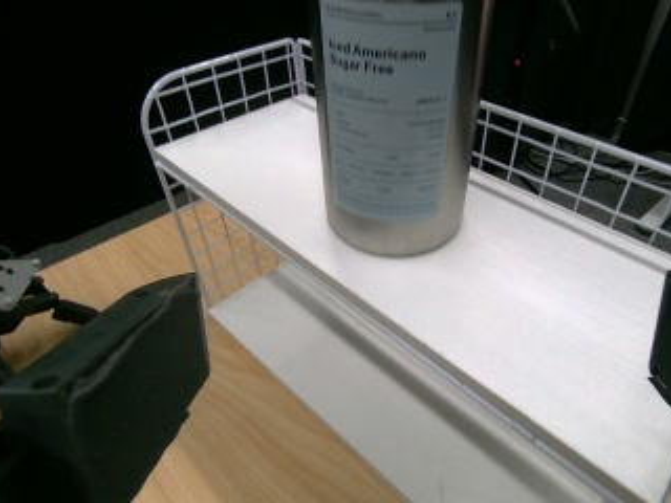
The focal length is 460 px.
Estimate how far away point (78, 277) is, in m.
0.538
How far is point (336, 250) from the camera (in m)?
0.260
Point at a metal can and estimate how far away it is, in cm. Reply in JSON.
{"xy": [397, 126], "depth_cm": 20.5}
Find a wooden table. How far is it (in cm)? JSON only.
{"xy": [248, 441], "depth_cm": 38.8}
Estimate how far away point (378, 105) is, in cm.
20.0
